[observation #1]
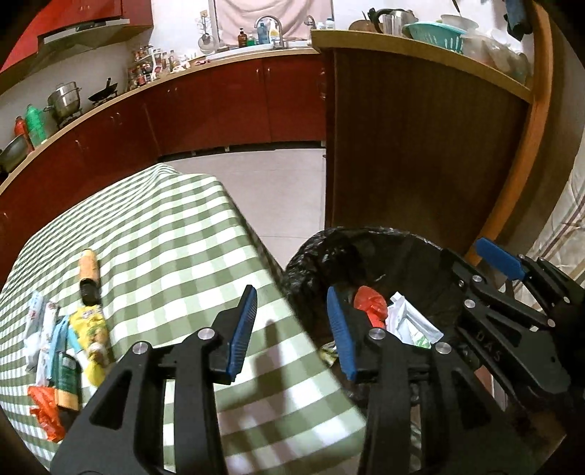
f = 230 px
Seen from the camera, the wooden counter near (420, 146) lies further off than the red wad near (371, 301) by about 16.7 cm.
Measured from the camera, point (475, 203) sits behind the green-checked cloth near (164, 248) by 32.8 cm.
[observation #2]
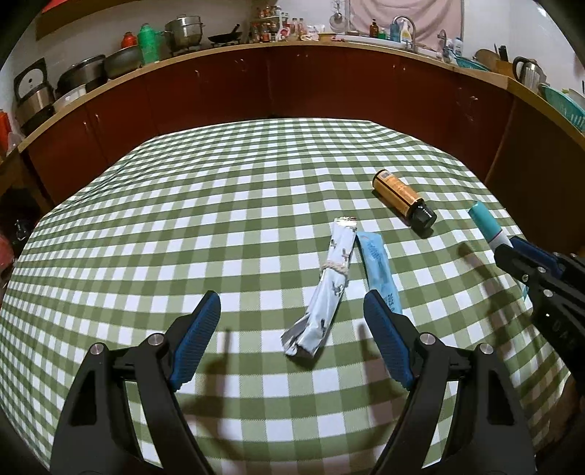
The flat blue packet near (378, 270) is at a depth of 13.9 cm.
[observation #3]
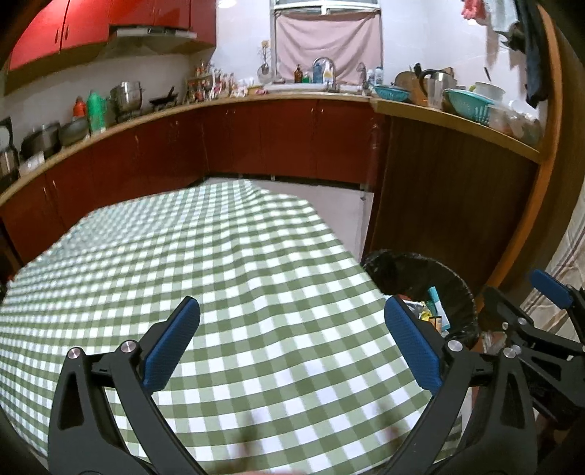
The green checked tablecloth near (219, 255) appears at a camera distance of 29.2 cm.
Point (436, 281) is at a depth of 36.8 cm.
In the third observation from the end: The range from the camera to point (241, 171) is 146.4 cm.
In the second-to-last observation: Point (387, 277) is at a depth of 13.0 cm.
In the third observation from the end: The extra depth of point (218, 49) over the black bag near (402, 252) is 114.8 cm.
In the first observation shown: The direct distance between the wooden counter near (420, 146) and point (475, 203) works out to 28.4 cm.
